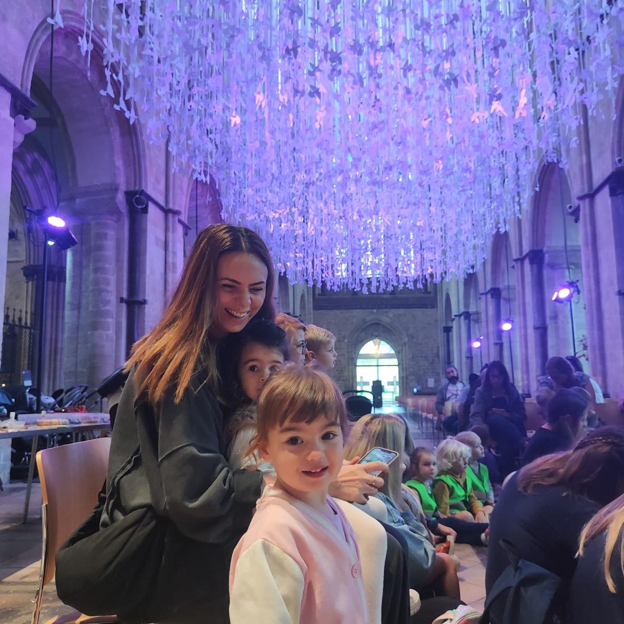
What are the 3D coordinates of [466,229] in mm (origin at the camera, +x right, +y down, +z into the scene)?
(2629, -1396, 9000)

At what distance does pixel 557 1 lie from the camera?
13.9ft

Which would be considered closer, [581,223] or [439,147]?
[439,147]

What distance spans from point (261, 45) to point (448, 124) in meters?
2.46

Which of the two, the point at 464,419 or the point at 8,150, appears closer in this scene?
the point at 8,150

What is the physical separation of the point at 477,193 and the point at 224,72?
4.23 meters

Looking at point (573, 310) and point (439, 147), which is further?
point (573, 310)

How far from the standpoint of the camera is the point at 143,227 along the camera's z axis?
288 inches

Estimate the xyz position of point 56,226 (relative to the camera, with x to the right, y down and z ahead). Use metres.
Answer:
(-2.63, -0.88, 5.45)

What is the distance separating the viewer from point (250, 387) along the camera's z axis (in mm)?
1148

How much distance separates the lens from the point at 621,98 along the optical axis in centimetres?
635

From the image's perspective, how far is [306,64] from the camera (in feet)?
17.4

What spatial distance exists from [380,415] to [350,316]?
72.1 ft

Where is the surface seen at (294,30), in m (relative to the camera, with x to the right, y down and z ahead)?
(-0.16, -2.53, 4.76)

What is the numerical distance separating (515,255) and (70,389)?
356 inches

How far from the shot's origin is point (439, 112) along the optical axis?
18.9 ft

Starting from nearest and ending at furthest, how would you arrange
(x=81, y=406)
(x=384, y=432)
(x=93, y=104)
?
1. (x=384, y=432)
2. (x=81, y=406)
3. (x=93, y=104)

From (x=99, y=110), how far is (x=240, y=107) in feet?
6.77

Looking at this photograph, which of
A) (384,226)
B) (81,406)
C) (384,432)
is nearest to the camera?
(384,432)

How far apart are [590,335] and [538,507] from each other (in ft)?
22.2

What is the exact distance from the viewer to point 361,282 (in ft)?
74.7

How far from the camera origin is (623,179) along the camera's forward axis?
673cm

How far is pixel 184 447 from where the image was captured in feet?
2.98
